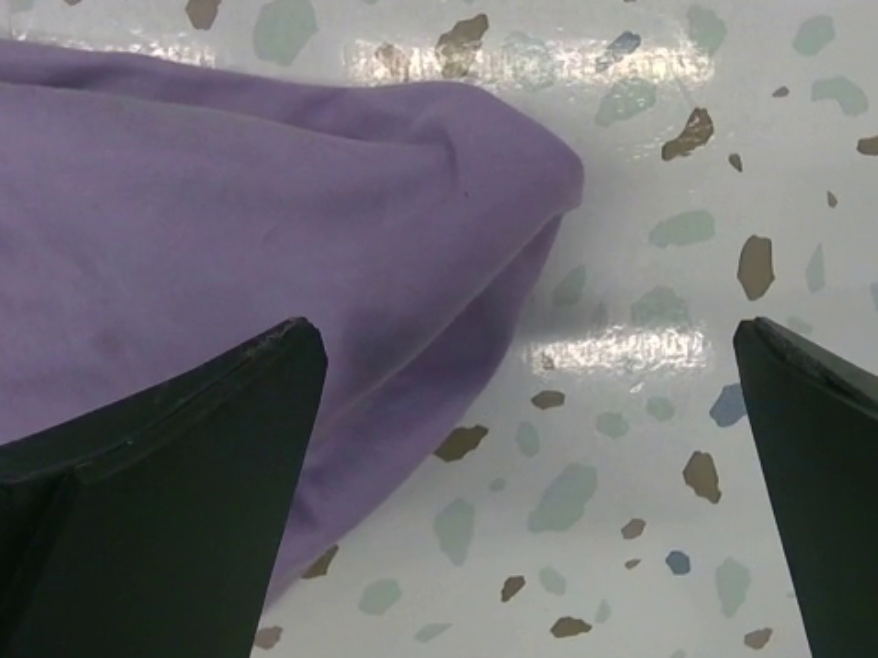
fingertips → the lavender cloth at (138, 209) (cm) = 9.6
